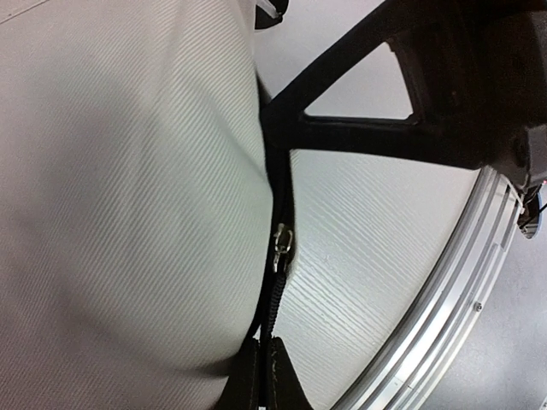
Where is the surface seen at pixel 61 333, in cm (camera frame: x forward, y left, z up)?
(7.7, 7.1, -4.7)

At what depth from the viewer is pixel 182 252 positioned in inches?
3.63

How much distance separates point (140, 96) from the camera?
84 mm

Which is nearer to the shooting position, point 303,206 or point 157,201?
point 157,201

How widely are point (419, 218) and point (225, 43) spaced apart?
0.263 meters

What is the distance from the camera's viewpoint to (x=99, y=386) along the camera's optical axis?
3.04 inches

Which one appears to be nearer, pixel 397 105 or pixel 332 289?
pixel 332 289

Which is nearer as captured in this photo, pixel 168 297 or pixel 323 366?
pixel 168 297

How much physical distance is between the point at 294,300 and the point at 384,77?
9.97 inches

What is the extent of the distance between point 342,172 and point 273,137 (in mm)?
169

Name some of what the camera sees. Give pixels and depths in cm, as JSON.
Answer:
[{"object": "student bag", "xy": [128, 188], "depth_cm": 8.3}]

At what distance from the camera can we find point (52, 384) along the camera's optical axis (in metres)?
0.070

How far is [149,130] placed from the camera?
0.085m

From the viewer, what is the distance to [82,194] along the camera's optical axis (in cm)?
8.0

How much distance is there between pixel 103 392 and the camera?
77 millimetres

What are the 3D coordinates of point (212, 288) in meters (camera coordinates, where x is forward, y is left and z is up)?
(0.098, 0.019, -0.031)

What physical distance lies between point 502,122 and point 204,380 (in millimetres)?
129

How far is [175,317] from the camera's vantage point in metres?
0.090
